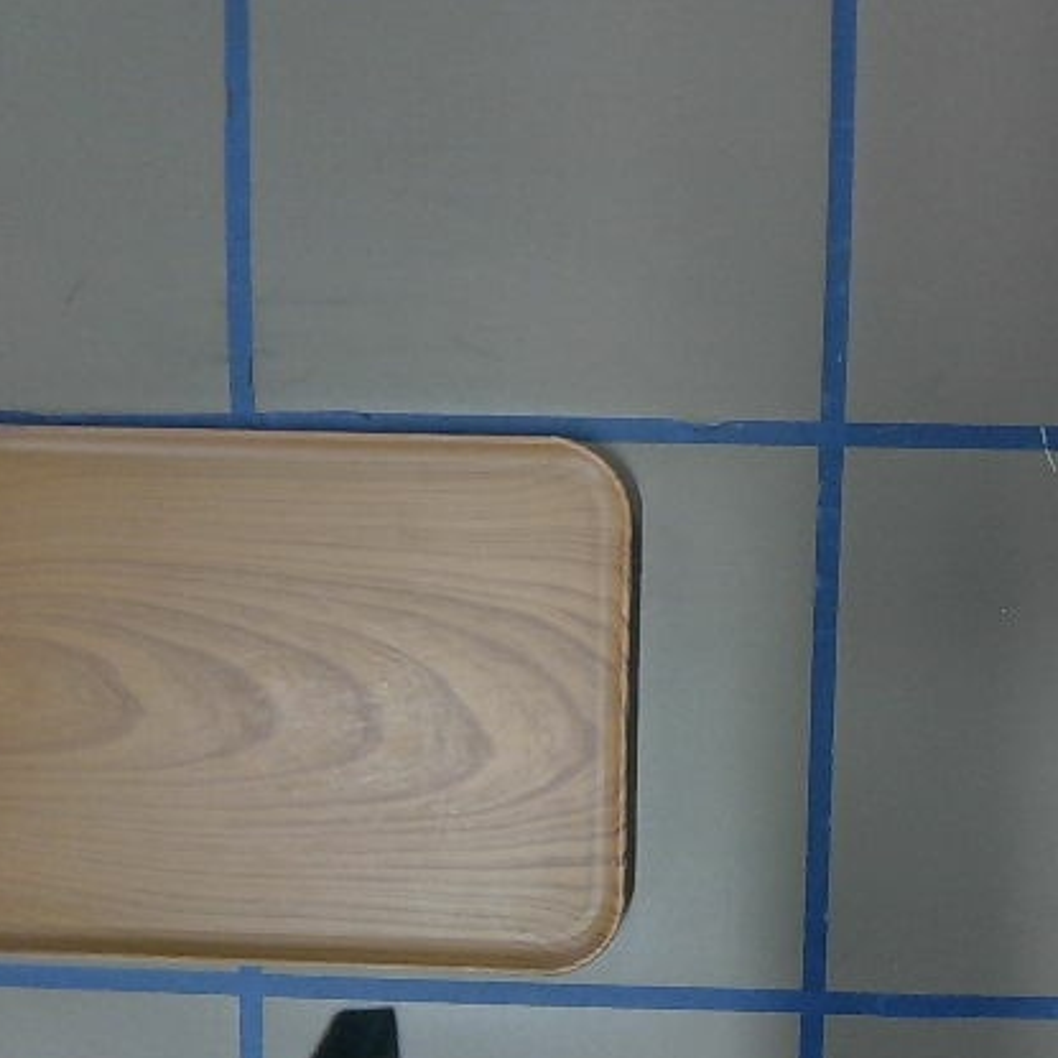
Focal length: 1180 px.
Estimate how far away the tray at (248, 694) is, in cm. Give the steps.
Actual size: about 22.5 cm
Edge pixels: (250, 956), (262, 433)
Size in the image = sqrt((262 - 250)^2 + (956 - 433)^2) = 523 px
Distance from the camera = focal length * actual size / size in the image = 1180 * 22.5 / 523 = 50.8 cm
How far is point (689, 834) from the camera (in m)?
0.502
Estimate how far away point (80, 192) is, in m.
0.484
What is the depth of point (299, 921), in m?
0.509
